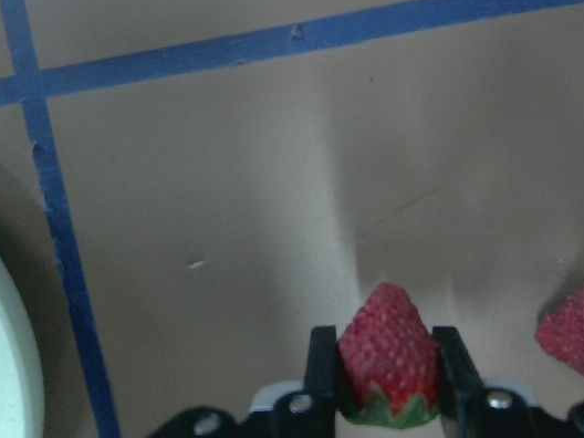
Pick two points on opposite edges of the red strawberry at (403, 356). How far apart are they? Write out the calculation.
Real size ≈ 2.7 cm
Edge pixels: (340, 356), (438, 356)
Apparent size = 438 − 340 = 98 px
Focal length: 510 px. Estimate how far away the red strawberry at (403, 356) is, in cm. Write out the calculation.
Distance from the camera = focal length × real size / apparent size = 510 × 2.7 / 98 = 14.1 cm
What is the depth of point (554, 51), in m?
0.162
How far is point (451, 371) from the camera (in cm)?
13.0
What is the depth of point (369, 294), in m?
0.181
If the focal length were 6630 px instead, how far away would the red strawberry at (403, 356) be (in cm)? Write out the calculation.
Distance from the camera = focal length × real size / apparent size = 6630 × 2.7 / 98 = 182.7 cm
